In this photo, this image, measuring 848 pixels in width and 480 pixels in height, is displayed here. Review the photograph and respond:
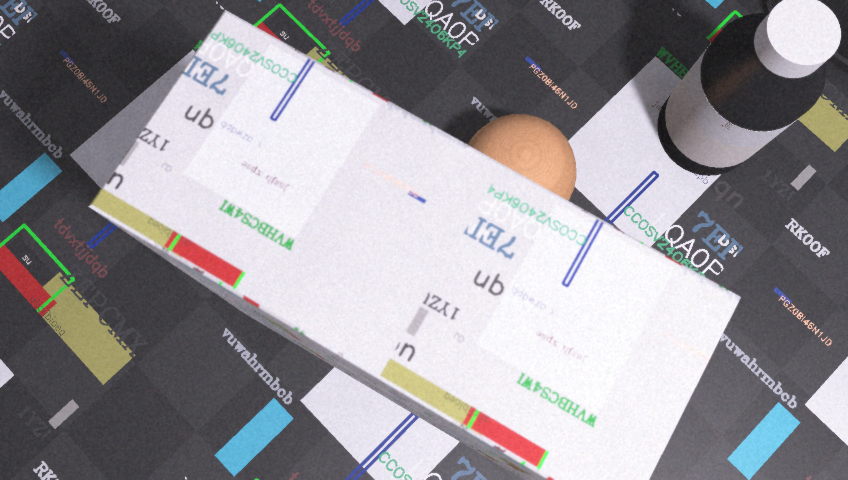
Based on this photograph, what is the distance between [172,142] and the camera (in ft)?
0.73

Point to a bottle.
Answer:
[749,86]

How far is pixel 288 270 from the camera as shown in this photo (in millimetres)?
217

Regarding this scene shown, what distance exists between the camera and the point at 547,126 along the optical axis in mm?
405

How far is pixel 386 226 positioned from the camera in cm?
22.0

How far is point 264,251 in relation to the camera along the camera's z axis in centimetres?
21.8

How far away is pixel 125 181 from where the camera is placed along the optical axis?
221 millimetres

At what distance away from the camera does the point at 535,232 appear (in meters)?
0.22

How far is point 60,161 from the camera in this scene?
44.7cm

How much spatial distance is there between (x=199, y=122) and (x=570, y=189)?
22.4 centimetres

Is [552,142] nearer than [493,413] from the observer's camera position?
No

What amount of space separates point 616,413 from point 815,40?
21.1 cm

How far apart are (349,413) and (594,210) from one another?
16.4 cm

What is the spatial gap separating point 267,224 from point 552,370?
0.267 feet

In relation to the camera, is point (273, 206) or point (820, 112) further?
point (820, 112)

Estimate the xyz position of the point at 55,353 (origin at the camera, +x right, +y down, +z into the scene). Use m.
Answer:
(-0.184, 0.057, 0.425)

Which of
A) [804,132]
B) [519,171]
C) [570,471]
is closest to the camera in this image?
[570,471]

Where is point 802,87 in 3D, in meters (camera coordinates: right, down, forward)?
(0.160, -0.064, 0.359)
